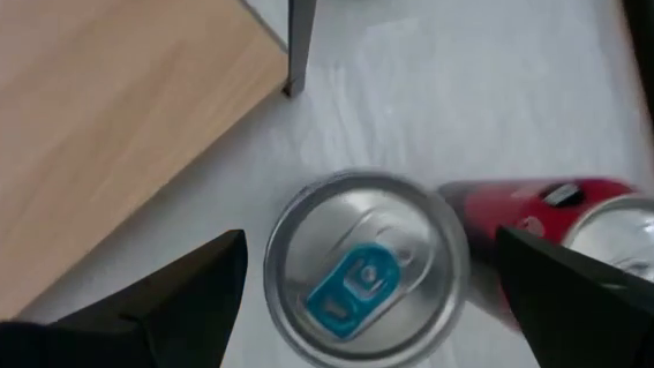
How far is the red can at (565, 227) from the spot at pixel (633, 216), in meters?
0.022 meters

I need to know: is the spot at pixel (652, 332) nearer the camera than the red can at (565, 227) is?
yes

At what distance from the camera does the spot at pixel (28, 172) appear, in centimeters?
16.0 centimeters

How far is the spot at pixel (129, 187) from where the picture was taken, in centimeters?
16.3 centimeters

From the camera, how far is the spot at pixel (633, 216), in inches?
4.5 inches

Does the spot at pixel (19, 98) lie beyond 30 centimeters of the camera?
no

